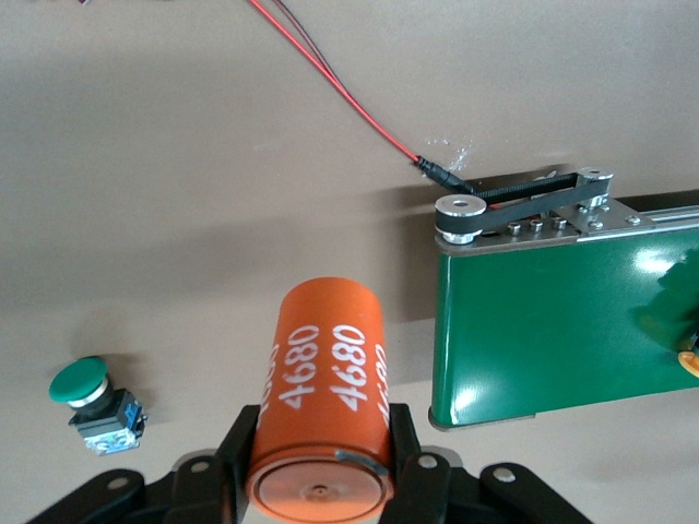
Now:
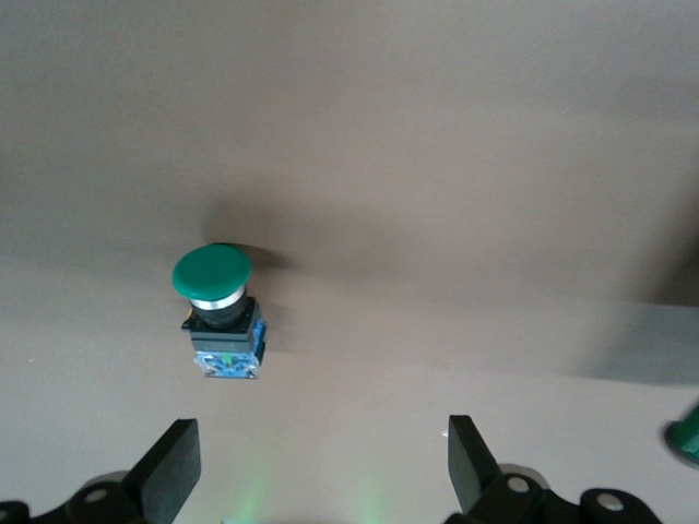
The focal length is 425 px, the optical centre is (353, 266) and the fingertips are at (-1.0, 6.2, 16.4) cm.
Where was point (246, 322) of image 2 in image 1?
[116, 407]
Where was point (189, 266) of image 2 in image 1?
[60, 380]
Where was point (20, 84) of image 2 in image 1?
out of view
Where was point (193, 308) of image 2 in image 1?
[73, 408]
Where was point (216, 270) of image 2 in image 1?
[79, 377]
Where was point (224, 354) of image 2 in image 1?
[106, 435]
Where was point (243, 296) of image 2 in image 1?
[107, 389]
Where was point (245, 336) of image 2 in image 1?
[115, 418]
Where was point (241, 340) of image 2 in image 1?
[114, 421]
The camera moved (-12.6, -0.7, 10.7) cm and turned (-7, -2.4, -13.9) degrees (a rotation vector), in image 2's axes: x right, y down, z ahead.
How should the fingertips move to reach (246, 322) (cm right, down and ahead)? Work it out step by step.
In image 1: (116, 407)
Lens distortion: small
Without the rotation = (116, 407) rotated by (7, 2.4, 13.9) degrees = (125, 294)
Disparity in x = 125 − 246 = -121 px
Pixels from centre = 125 − 353 = -228 px
Depth = (focal length × move right − pixels from centre × move ahead) ÷ disparity = (425 × (-12.6) − (-228) × 10.7) ÷ (-121) = (-5355 − (-2439.6)) ÷ (-121) = -2915.4 ÷ (-121) = 24.1 cm
Right of the camera = (x − centre x) × depth ÷ focal length = (246 − 353) × 24.1 ÷ 425 = -6.1 cm
Down from the camera = (y − centre y) × depth ÷ focal length = (322 − 266) × 24.1 ÷ 425 = 3.2 cm
From the fingertips = (right, down, depth) − fingertips = (-6.1, 3.2, 24.1) − (-1.0, 6.2, 16.4) = (-5.1, -3.0, 7.7) cm
Between the fingers? no
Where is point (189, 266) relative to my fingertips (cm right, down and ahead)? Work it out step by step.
In image 1: (60, 380)
Lens distortion: small
Without the rotation = (60, 380) rotated by (7, 2.4, 13.9) degrees = (78, 256)
Disparity in x = 78 − 189 = -111 px
Pixels from centre = 78 − 353 = -275 px
Depth = (focal length × move right − pixels from centre × move ahead) ÷ disparity = (425 × (-12.6) − (-275) × 10.7) ÷ (-111) = (-5355 − (-2942.5)) ÷ (-111) = -2412.5 ÷ (-111) = 21.7 cm
Right of the camera = (x − centre x) × depth ÷ focal length = (189 − 353) × 21.7 ÷ 425 = -8.4 cm
Down from the camera = (y − centre y) × depth ÷ focal length = (266 − 266) × 21.7 ÷ 425 = 0.0 cm
From the fingertips = (right, down, depth) − fingertips = (-8.4, 0.0, 21.7) − (-1.0, 6.2, 16.4) = (-7.4, -6.2, 5.3) cm
Between the fingers? no
